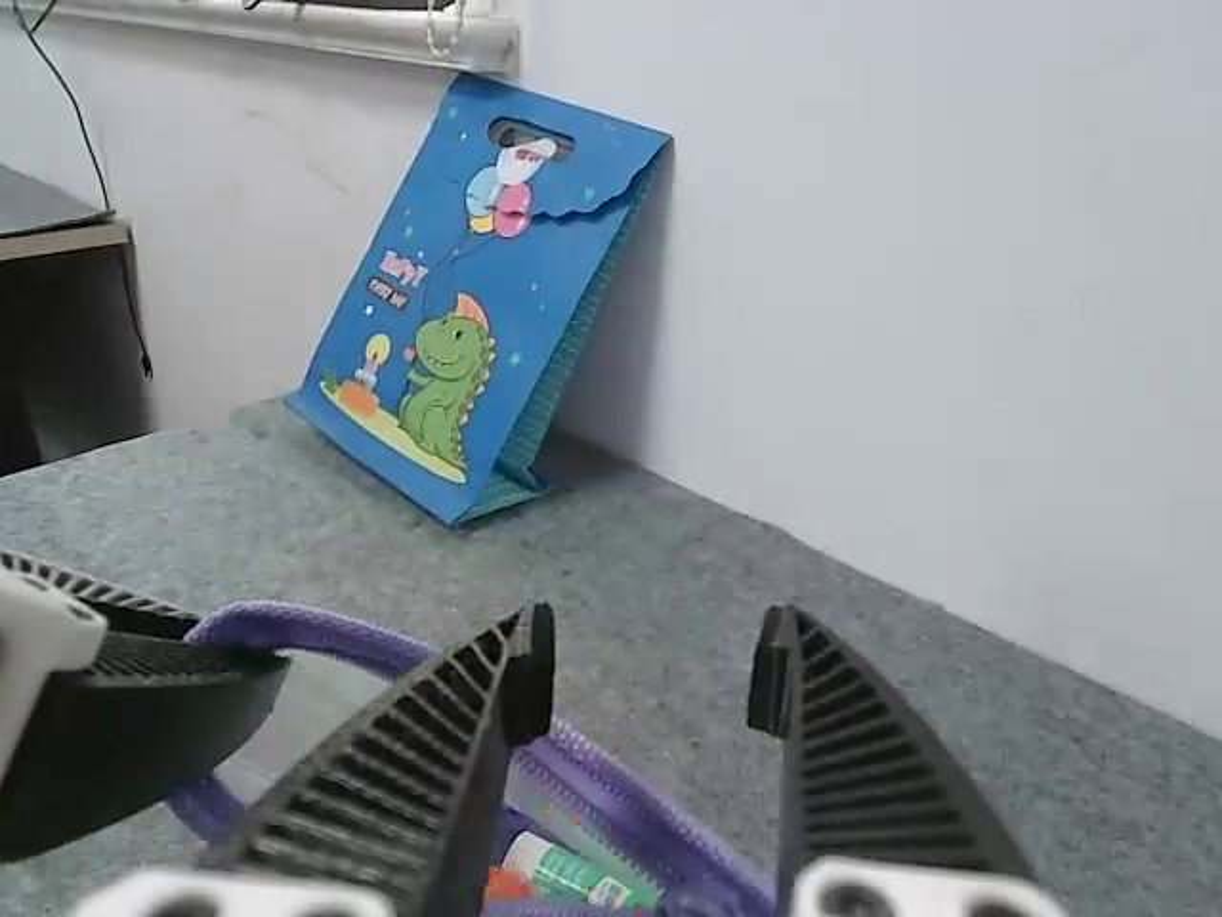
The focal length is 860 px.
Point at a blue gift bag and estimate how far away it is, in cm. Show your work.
Pixel: (487, 287)
Edges: (401, 492), (543, 96)
Span in pixels = sqrt((543 - 401)^2 + (492 - 96)^2) = 421 px
Real span ≈ 27.5 cm
Depth = focal length * real span / span in pixels = 860 * 27.5 / 421 = 56.2 cm
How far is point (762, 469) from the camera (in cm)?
54.0
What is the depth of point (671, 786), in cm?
36.2
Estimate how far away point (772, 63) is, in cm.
46.4
